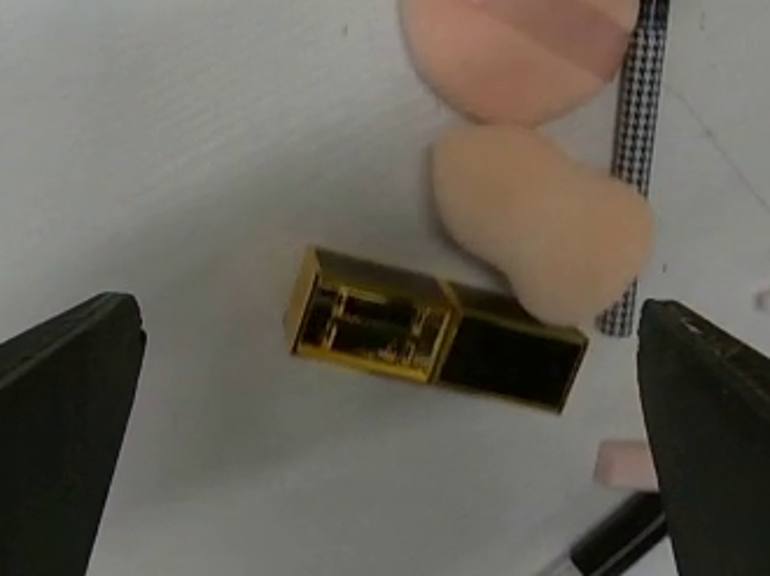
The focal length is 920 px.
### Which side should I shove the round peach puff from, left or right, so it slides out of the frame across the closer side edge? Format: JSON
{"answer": "left"}

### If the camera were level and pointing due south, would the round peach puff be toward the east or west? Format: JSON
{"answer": "west"}

